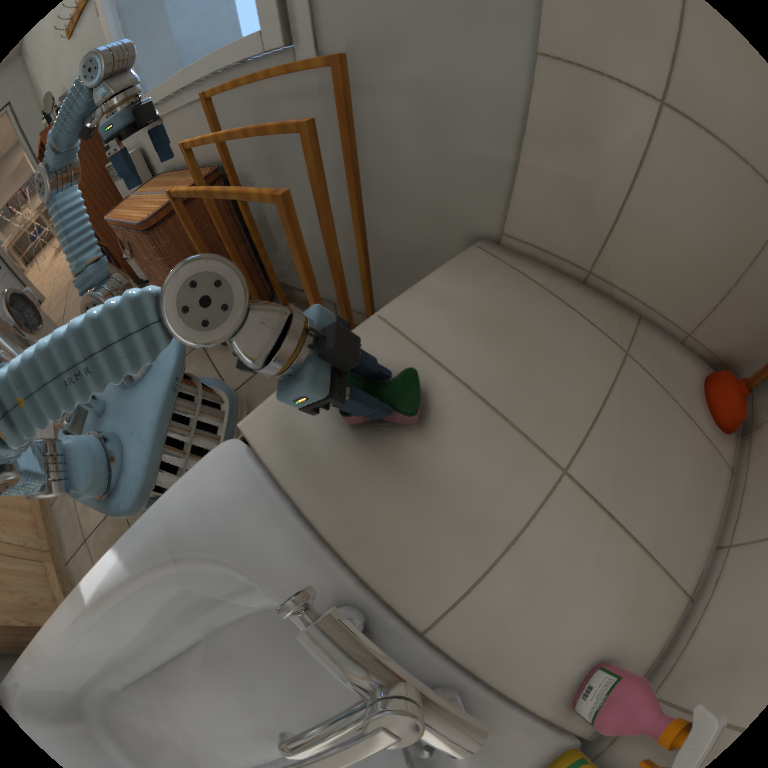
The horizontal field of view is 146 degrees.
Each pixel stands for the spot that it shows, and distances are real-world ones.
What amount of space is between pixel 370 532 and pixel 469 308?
0.351m

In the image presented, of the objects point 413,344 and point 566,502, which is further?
point 413,344

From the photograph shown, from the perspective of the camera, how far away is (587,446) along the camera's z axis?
33.6cm

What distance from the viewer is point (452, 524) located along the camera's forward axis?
1.012ft

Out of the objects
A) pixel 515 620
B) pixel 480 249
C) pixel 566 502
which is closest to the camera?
pixel 515 620

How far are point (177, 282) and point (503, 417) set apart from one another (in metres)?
0.374

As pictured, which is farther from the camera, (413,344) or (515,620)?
(413,344)

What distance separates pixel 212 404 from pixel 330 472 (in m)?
0.583

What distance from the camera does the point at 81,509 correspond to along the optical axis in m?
0.749

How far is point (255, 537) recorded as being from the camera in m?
0.300

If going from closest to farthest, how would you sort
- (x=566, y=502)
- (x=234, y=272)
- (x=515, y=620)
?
(x=234, y=272) → (x=515, y=620) → (x=566, y=502)

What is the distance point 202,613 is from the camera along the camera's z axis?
0.477m

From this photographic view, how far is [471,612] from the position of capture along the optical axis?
0.845ft

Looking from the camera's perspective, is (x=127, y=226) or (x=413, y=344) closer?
(x=413, y=344)

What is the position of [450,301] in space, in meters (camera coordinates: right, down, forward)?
(0.105, -0.131, 0.458)

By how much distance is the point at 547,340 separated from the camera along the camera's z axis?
41.6 centimetres

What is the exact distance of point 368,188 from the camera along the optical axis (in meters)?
0.567

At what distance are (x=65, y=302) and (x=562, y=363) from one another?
329.6 cm

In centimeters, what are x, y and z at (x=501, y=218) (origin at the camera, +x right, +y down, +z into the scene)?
(22.0, -31.0, 47.7)

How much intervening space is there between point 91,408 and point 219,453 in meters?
0.534

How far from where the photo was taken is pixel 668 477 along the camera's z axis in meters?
0.296

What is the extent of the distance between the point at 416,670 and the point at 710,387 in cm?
68.0

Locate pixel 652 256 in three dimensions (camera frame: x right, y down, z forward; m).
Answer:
(0.457, -0.217, 0.335)
